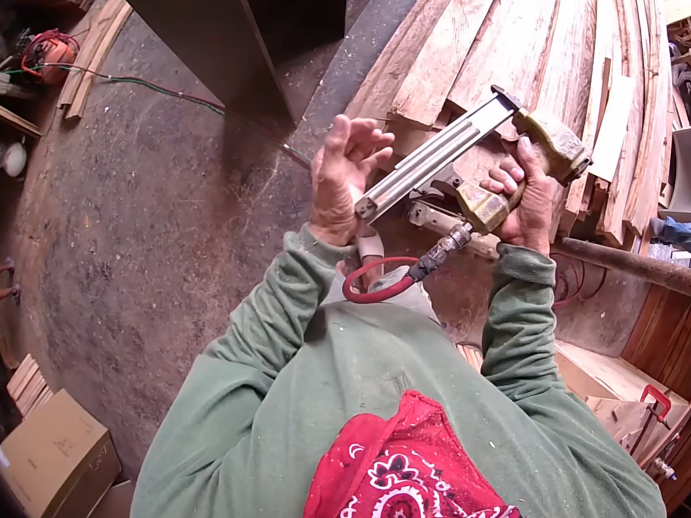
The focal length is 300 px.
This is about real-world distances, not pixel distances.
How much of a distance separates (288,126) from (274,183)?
0.262 meters

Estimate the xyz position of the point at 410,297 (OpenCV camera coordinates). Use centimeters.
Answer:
(14.5, 8.9, 67.0)

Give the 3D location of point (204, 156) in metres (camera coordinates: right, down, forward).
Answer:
(-0.681, -0.460, 1.246)

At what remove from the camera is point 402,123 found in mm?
883

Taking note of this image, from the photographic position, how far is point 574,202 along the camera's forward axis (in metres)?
0.813

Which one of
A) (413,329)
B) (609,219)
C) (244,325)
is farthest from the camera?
(609,219)

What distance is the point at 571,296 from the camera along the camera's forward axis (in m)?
1.331

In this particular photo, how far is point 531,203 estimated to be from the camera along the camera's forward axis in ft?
0.957

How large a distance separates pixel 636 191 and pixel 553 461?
132.2 centimetres

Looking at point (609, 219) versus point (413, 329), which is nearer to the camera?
point (413, 329)

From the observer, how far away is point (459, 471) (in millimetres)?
138

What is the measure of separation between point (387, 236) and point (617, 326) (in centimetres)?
171.5

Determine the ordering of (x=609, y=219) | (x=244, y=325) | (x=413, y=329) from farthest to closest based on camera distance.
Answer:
(x=609, y=219) → (x=413, y=329) → (x=244, y=325)

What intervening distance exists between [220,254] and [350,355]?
1209mm

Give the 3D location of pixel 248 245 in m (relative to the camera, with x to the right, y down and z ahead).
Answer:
(-0.444, -0.056, 1.334)

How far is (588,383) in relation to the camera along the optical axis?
819 millimetres

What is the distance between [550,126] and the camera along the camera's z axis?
11.45 inches

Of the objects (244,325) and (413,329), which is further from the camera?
(413,329)

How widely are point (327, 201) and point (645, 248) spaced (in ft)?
5.878

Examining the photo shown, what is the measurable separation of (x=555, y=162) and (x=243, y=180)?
124.0 centimetres

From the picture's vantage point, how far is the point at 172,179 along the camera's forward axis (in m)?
1.297

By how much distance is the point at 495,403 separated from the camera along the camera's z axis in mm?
229
